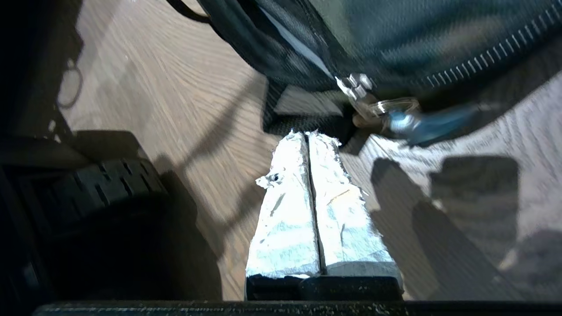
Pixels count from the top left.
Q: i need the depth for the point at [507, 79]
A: Close to 218mm.
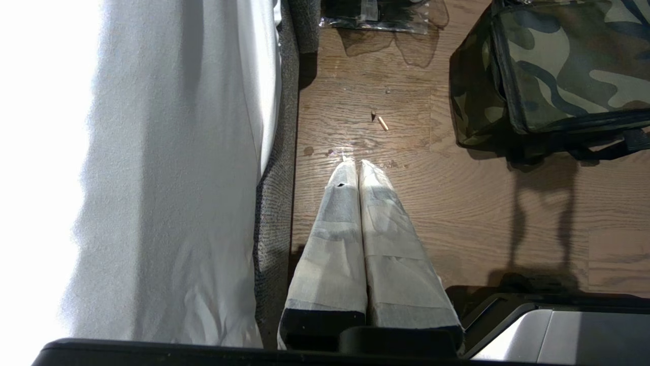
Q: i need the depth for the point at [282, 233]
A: Close to 431mm.
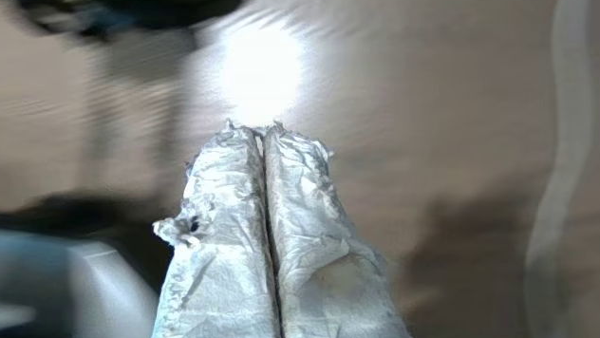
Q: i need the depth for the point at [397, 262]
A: Close to 772mm.
